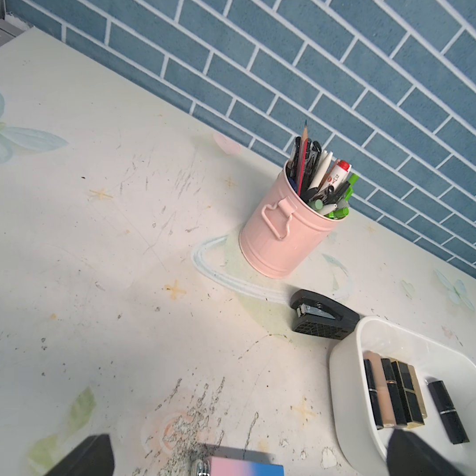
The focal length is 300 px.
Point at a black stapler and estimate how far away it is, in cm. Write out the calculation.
Position in the image: (324, 318)
Edge pixels: (318, 336), (328, 298)
Apparent size = √((328 - 318)² + (336 - 298)²) = 39 px
Actual size ≈ 4.8 cm
Depth = focal length × actual size / apparent size = 300 × 4.8 / 39 = 36.9 cm
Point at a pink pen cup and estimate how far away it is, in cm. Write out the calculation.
Position in the image: (283, 231)
Edge pixels: (256, 208), (308, 254)
Apparent size = √((308 - 256)² + (254 - 208)²) = 69 px
Actual size ≈ 8.3 cm
Depth = focal length × actual size / apparent size = 300 × 8.3 / 69 = 36.1 cm
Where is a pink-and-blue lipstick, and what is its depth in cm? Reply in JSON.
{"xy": [219, 472], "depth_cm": 24.0}
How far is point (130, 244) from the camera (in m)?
0.323
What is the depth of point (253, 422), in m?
0.288
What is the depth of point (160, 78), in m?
0.508
